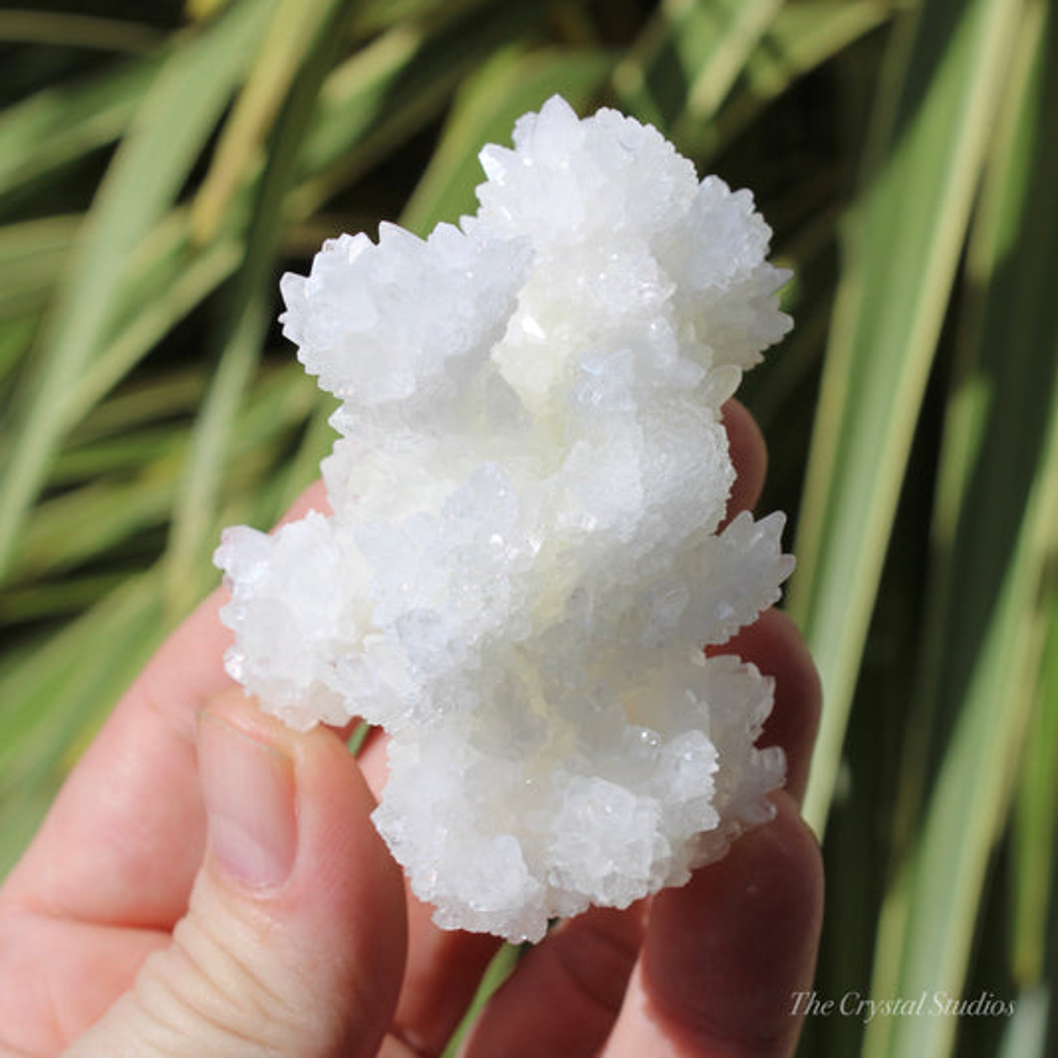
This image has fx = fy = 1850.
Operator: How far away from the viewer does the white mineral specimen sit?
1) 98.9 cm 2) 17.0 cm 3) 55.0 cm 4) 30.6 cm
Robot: 2
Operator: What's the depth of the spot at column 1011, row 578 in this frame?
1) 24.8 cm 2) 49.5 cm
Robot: 1
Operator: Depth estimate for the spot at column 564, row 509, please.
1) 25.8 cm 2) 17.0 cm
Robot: 2
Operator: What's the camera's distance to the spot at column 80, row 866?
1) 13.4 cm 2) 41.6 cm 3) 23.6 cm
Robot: 3
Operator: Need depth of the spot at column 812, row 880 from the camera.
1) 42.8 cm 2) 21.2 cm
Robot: 2
